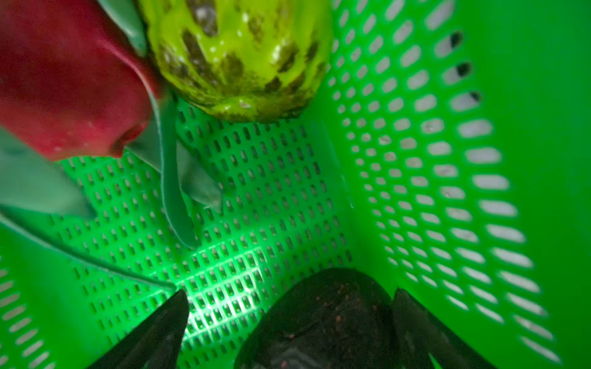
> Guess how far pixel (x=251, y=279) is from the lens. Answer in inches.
Roughly 5.3 in from the viewpoint.
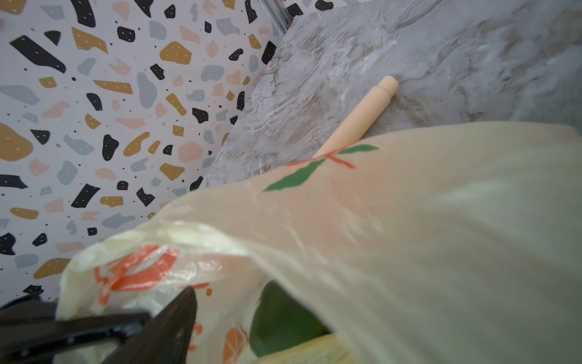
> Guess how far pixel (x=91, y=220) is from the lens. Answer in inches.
Roughly 17.6 in from the viewpoint.
